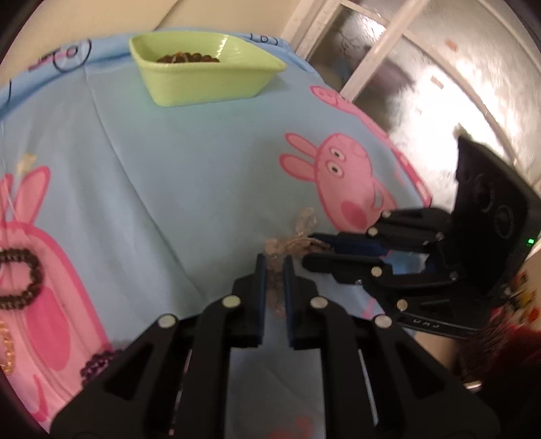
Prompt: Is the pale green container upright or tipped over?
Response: Upright

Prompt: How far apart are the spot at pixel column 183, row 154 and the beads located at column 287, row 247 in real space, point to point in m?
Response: 0.106 m

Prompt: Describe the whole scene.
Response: A table is covered with a light blue cloth printed with pink cartoon animals, with a pale green container near the far edge and some beaded loops on the left. Black gripper fingers reach in from the bottom, and another black gripper comes in from the right, with a pale, see-through item where they meet. Behind the table there is a blurry light fabric with a flowery pattern.

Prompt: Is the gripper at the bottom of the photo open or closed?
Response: Nearly closed, with a small gap

